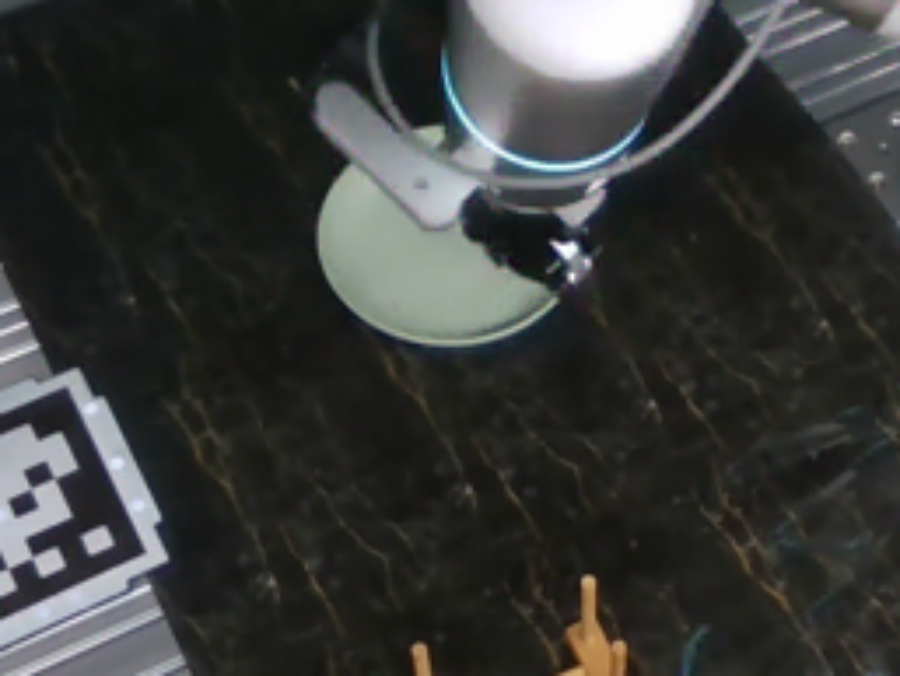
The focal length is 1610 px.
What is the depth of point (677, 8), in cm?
61.2
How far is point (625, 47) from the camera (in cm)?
61.1
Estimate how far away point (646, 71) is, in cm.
64.5
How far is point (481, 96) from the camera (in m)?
0.693
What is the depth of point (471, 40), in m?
0.655
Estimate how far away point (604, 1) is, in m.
0.601
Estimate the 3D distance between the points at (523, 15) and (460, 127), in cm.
16.6
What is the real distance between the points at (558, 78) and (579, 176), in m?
0.135
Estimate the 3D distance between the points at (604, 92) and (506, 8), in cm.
6.1
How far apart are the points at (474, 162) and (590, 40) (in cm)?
18.8
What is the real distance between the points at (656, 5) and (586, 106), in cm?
6.8
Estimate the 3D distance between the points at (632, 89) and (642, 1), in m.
0.058
